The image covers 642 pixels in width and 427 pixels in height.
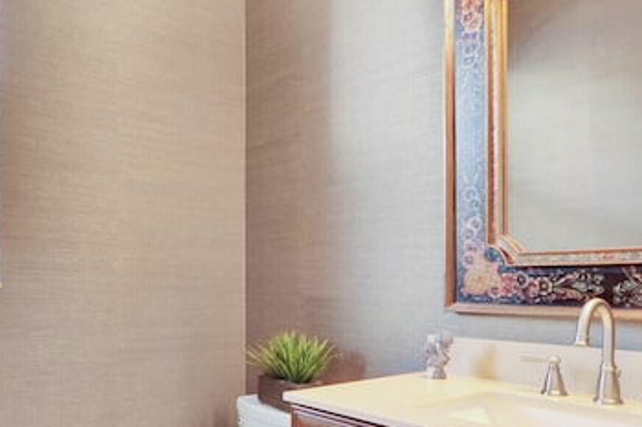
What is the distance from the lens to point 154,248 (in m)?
2.00

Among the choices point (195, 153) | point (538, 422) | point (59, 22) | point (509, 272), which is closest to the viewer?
point (538, 422)

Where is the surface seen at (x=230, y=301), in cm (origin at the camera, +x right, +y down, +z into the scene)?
(-35, 34, 221)

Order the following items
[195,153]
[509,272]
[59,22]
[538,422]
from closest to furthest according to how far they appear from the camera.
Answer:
[538,422] → [509,272] → [59,22] → [195,153]

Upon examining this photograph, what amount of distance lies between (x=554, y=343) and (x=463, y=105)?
25.1 inches

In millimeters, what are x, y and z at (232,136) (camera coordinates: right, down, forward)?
(-353, -297, 2277)

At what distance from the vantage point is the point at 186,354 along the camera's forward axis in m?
2.05

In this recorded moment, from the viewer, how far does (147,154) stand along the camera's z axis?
2.01m

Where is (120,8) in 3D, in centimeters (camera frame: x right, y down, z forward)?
(-69, -70, 197)

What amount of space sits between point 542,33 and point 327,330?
1029 mm

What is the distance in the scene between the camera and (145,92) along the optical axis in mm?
2019

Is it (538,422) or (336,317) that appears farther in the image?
(336,317)

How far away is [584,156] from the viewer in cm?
146

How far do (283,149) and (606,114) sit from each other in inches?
41.0

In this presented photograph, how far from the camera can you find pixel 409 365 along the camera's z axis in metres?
1.70

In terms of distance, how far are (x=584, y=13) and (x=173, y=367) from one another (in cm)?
158

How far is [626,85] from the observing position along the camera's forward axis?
4.62 ft

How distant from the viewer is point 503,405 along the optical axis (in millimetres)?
1341

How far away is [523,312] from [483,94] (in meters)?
0.55

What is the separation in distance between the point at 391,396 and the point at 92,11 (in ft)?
5.03

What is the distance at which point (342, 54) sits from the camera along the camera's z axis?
1.97m

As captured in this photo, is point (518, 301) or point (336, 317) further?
point (336, 317)

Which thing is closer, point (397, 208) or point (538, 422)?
point (538, 422)
